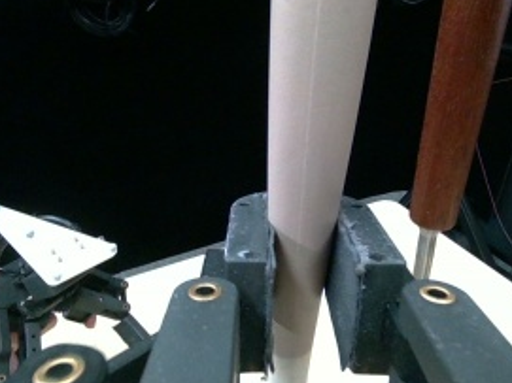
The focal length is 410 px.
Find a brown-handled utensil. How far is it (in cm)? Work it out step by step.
Location: (463, 93)
Endpoints: (426, 114), (479, 126)
Apparent size = √((479 - 426)² + (126 - 114)²) = 54 px
Real size ≈ 1.8 cm
Depth = focal length × real size / apparent size = 410 × 1.8 / 54 = 13.7 cm
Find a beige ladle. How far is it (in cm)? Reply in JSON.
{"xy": [314, 112], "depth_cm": 7.0}
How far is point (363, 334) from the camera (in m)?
0.075
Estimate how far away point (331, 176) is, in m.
0.077
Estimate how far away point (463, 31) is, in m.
0.124
